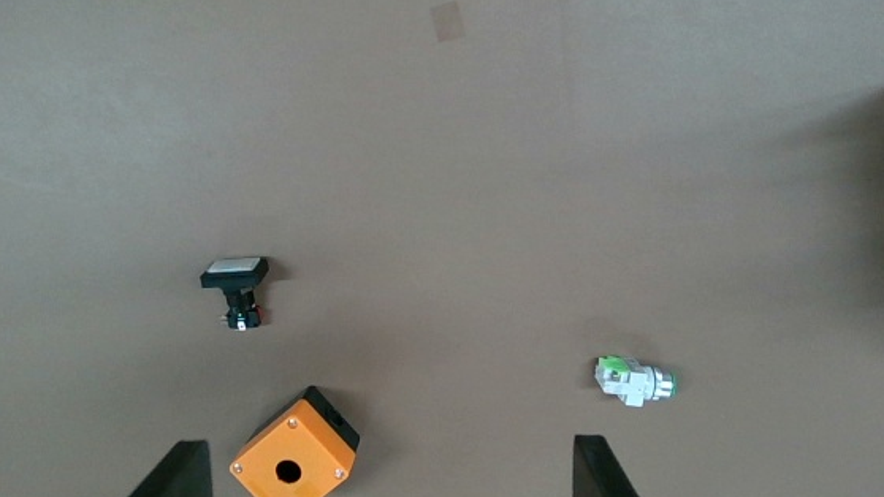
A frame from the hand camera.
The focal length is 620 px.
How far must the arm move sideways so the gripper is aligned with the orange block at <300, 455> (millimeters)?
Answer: Best guess: 99 millimeters to the left.
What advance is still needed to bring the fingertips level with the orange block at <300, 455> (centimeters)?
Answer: Looks like 32.1 centimeters.
